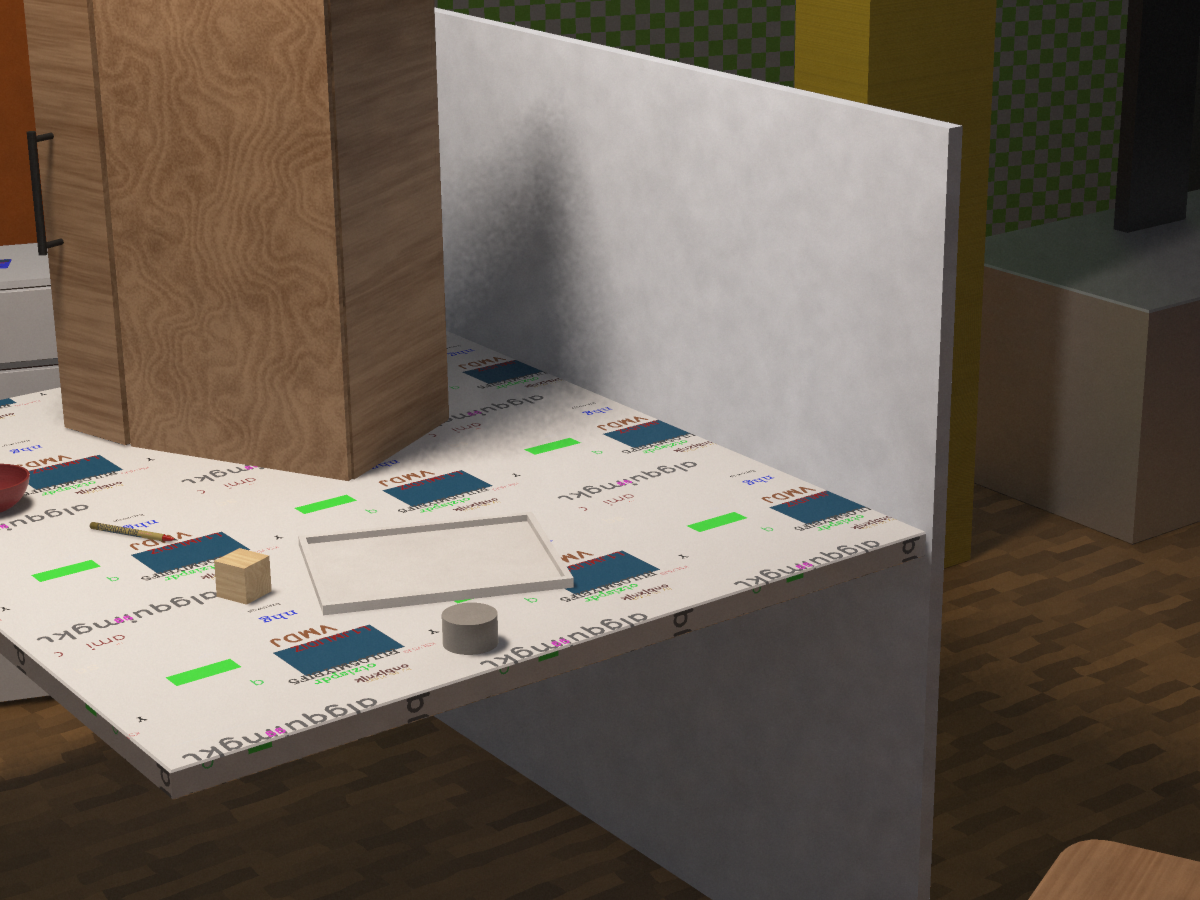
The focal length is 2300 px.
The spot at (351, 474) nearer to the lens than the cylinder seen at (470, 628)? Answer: Nope
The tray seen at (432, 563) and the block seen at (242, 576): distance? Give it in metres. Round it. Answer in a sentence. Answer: As the crow flies, the tray seen at (432, 563) to the block seen at (242, 576) is 0.2 m.
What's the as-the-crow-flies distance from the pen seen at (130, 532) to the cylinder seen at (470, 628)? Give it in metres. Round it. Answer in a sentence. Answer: As the crow flies, the pen seen at (130, 532) to the cylinder seen at (470, 628) is 0.5 m.
